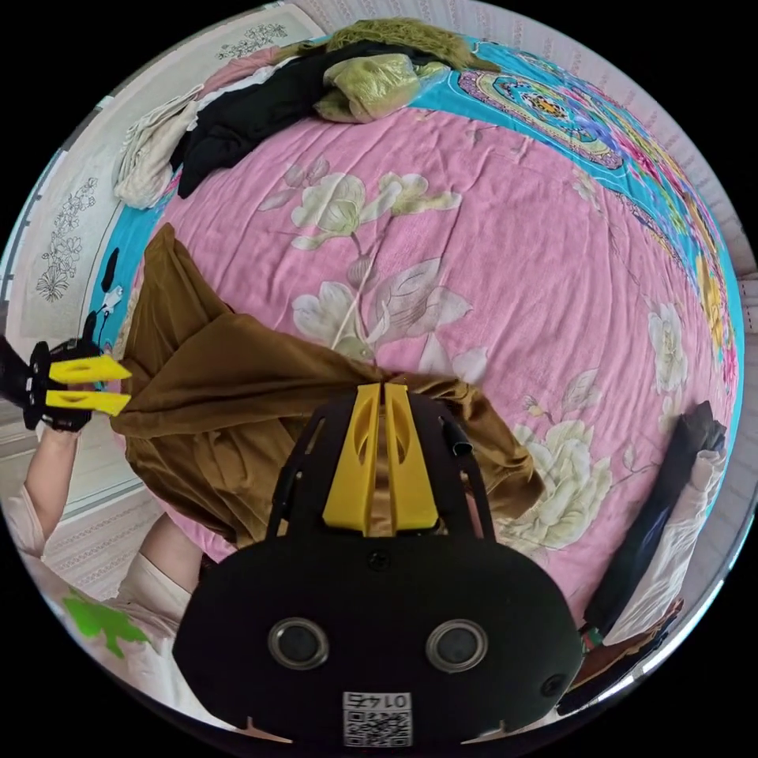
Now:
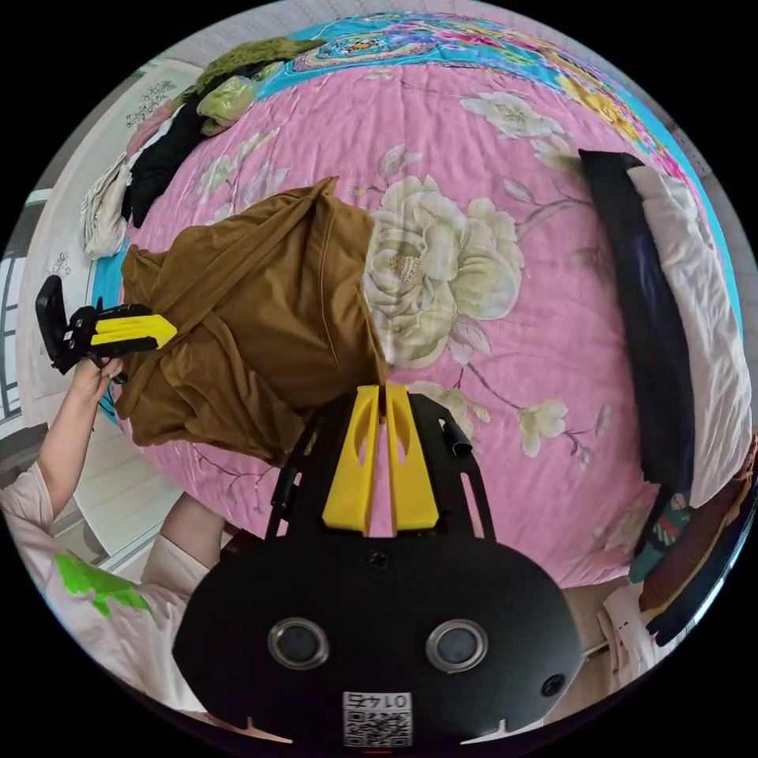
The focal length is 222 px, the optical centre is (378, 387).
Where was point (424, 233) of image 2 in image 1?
[558, 484]
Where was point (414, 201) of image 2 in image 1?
[570, 450]
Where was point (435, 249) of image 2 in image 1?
[556, 500]
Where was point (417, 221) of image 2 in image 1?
[560, 471]
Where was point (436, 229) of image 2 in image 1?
[567, 483]
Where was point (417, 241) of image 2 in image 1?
[550, 489]
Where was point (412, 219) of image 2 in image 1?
[558, 468]
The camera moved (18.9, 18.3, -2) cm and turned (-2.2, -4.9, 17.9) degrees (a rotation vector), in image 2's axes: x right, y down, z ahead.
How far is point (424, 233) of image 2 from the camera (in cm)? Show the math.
In image 1: (558, 484)
Lens distortion: too large to triangulate
Depth ≈ 18.5 cm
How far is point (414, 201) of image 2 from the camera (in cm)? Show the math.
In image 1: (570, 450)
Lens distortion: too large to triangulate
Depth ≈ 17.9 cm
